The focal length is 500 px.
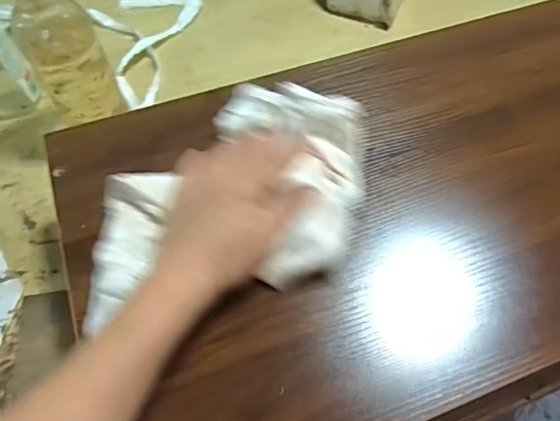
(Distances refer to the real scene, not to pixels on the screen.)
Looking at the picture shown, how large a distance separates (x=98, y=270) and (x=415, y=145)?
28.2 centimetres

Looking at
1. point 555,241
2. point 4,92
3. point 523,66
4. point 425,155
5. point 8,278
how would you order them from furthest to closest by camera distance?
point 4,92, point 8,278, point 523,66, point 425,155, point 555,241

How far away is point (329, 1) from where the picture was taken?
0.717 m

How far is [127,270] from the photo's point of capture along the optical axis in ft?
1.292

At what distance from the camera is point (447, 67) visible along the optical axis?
0.497 meters

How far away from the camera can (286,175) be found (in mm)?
404

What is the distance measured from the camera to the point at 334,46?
0.690 meters

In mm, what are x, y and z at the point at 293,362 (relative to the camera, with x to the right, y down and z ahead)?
(11, 110, 355)

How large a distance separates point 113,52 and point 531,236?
1.892 ft

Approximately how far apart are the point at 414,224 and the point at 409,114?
4.72 inches

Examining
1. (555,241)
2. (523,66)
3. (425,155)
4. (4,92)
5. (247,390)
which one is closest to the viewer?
(247,390)

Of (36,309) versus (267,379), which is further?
(36,309)

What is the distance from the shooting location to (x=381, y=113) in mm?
467

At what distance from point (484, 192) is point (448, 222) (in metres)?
0.046

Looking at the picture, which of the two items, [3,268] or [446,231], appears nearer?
[446,231]

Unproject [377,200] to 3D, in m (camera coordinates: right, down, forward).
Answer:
(0.085, -0.008, 0.420)

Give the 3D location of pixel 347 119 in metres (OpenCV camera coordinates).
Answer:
(0.061, -0.080, 0.442)

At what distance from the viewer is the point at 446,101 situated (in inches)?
18.64

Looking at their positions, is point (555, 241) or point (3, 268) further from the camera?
point (3, 268)

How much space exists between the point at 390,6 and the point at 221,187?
0.442 metres

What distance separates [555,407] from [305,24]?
87.8cm

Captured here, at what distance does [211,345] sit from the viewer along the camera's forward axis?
1.192 ft

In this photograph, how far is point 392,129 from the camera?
1.500 feet
